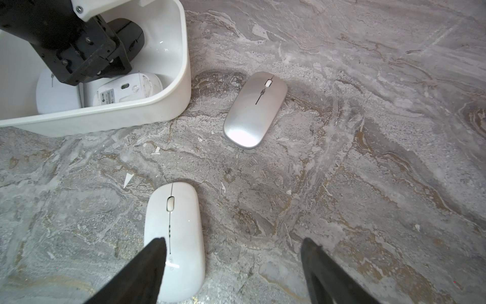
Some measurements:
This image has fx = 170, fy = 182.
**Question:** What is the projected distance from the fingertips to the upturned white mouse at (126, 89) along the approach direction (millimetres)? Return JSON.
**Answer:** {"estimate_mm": 168}

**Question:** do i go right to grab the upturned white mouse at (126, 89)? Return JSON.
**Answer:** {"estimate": false}

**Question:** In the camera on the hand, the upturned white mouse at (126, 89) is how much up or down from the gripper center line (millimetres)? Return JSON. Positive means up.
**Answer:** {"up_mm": 54}

